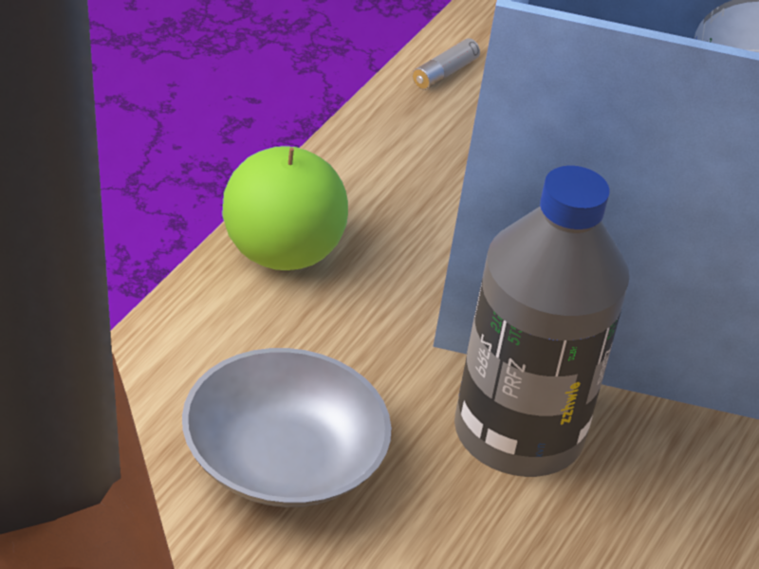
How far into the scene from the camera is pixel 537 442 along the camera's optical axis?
3.073 feet

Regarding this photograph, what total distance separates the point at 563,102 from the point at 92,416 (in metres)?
0.36

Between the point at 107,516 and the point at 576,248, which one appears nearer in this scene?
the point at 107,516

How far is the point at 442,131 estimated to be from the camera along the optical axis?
1.15m

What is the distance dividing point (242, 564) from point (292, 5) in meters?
1.93

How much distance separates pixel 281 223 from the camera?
39.48 inches

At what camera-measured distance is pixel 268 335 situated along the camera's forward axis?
100.7cm

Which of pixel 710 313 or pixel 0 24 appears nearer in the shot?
pixel 0 24

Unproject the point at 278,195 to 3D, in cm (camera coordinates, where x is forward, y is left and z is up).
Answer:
(100.3, 5.3, 4.7)

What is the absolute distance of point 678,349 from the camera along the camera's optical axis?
0.98m

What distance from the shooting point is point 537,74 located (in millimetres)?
886

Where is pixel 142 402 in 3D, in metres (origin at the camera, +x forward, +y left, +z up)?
(0.962, 0.120, -0.060)

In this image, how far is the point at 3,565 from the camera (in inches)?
23.56

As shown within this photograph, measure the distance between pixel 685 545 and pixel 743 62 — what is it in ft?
0.79

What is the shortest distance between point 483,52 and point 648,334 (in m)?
0.30

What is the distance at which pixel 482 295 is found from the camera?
35.80 inches

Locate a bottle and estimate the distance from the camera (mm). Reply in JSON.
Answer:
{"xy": [543, 330], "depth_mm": 886}

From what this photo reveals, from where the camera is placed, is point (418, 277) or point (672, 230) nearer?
point (672, 230)
